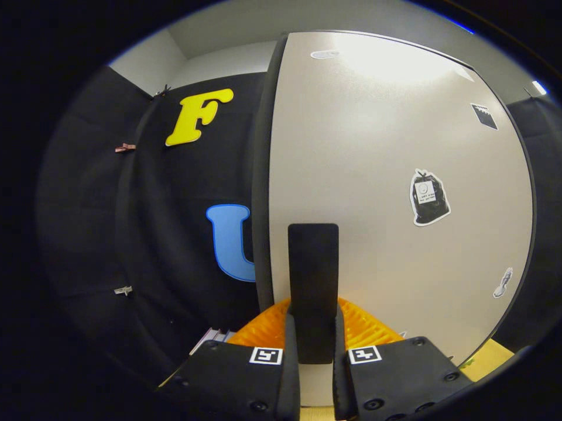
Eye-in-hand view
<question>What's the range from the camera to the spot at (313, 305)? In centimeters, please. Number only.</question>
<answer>11.3</answer>
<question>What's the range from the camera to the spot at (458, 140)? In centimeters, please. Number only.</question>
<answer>12.7</answer>
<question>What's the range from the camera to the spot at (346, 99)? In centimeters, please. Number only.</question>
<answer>15.3</answer>
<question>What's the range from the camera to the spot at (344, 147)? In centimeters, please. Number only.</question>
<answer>15.1</answer>
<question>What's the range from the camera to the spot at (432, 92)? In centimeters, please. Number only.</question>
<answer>13.2</answer>
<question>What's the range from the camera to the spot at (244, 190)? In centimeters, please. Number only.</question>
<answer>65.3</answer>
